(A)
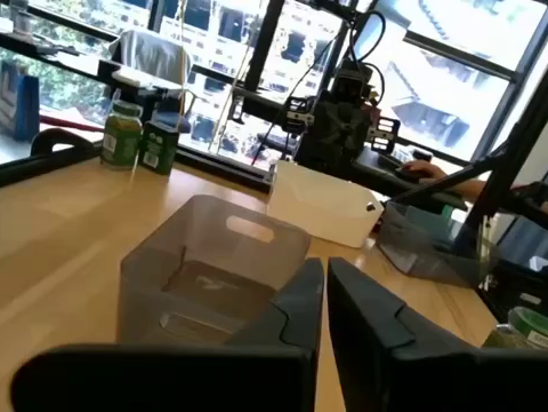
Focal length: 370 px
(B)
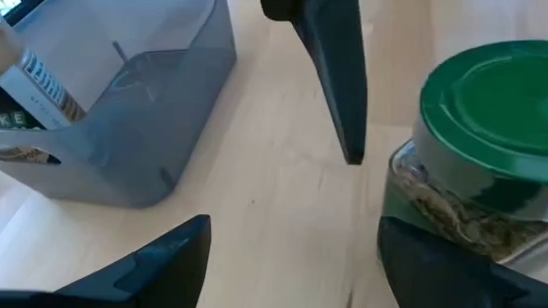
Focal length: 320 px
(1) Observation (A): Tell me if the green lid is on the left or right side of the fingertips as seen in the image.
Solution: right
